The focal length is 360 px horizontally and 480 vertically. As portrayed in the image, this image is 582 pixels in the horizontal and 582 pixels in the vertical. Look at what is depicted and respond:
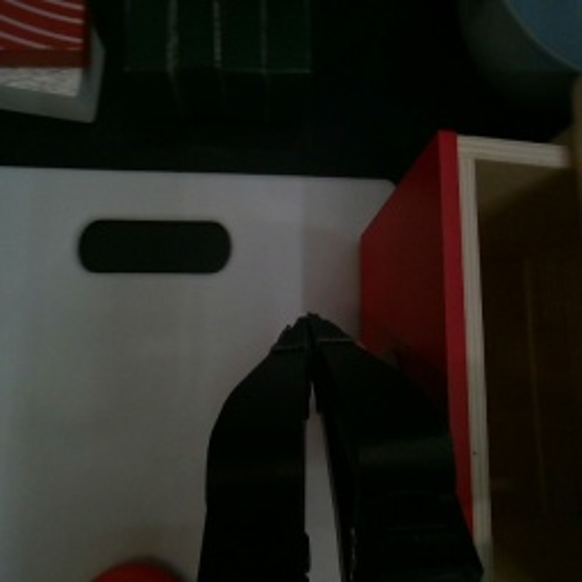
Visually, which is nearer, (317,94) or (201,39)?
(201,39)

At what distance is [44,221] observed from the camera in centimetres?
18.2

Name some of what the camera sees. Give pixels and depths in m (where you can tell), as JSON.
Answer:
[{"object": "pale wooden box", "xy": [528, 317]}, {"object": "white cutting board", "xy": [205, 317], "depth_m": 0.182}]

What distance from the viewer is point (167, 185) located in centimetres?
18.9

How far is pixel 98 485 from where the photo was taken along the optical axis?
16.9 centimetres

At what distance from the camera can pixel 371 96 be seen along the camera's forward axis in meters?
0.204

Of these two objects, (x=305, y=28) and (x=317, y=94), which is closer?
(x=305, y=28)

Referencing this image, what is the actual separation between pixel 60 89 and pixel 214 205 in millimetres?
87

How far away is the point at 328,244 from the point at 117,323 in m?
0.113

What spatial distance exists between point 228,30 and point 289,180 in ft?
0.200

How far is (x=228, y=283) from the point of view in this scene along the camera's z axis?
18.4 centimetres

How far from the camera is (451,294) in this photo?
0.330 ft

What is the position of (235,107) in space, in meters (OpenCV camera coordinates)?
(-0.028, -0.072, 0.185)

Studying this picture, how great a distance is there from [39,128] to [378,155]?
0.606ft

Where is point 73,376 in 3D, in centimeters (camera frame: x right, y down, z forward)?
(-10.6, 3.1, 17.4)

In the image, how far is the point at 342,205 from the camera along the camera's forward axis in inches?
7.61

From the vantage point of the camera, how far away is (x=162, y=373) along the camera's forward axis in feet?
0.581
